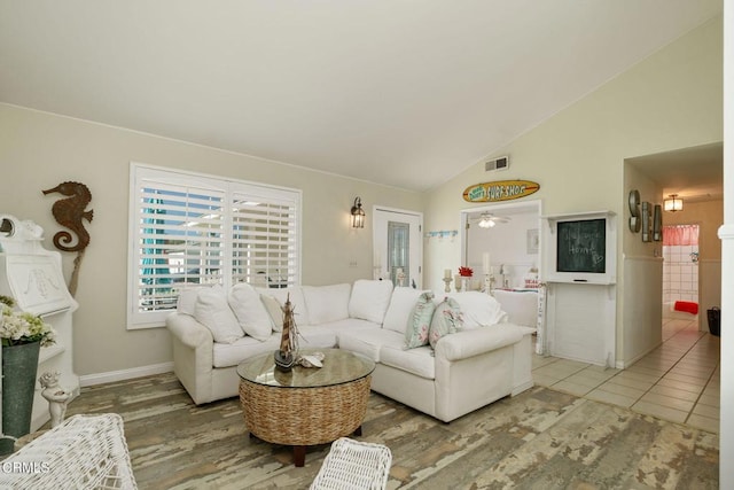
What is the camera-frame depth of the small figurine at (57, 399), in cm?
206.1
